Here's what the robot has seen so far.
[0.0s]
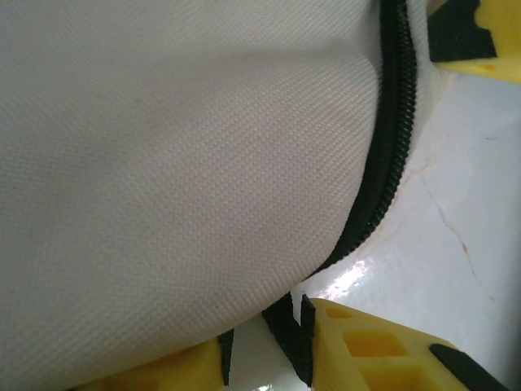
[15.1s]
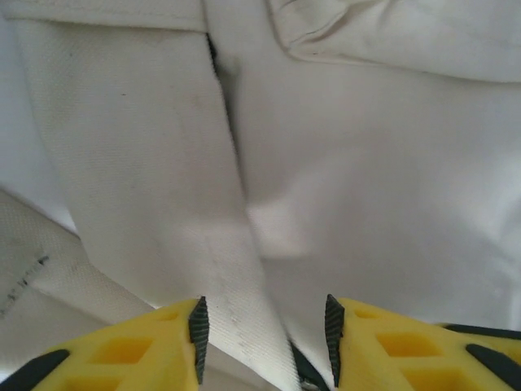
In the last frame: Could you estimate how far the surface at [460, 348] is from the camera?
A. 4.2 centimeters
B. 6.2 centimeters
B

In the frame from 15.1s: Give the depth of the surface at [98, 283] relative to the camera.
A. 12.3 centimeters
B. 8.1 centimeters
A

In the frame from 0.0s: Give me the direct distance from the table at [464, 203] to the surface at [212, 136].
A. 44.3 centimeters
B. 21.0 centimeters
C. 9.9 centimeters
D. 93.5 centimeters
C

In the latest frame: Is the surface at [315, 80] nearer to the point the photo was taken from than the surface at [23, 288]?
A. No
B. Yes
A

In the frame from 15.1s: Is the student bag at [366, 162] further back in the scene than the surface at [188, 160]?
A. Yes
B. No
A

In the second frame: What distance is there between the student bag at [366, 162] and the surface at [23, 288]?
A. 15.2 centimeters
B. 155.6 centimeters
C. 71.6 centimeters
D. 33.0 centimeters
A

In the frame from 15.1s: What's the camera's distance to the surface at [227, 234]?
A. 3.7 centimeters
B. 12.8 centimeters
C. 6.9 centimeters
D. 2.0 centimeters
B

